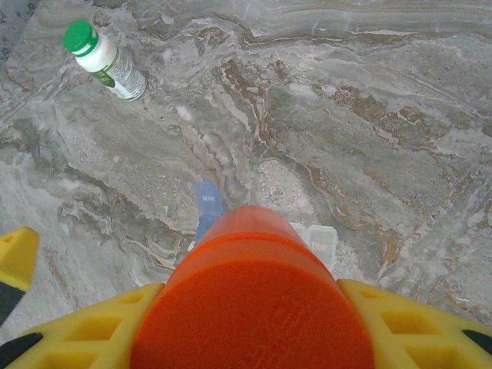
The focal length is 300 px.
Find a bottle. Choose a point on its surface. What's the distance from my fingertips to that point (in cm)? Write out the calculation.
Where the fingertips would meet: pixel (250, 298), depth ~ 9.3 cm
Bottle: pixel (98, 55), depth ~ 35.8 cm
Ahead = object depth - fingertip depth = 35.8 - 9.3 = 26.5 cm
Right of the fingertips ~ -18.0 cm
Down from the fingertips ~ -19.1 cm
Distance = sqrt(ahead**2 + right**2 + down**2) = sqrt(26.5**2 + (-18.0)**2 + (-19.1)**2) = 37.3 cm
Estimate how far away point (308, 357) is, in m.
0.06
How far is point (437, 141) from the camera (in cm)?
29.3
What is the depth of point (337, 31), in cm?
36.6
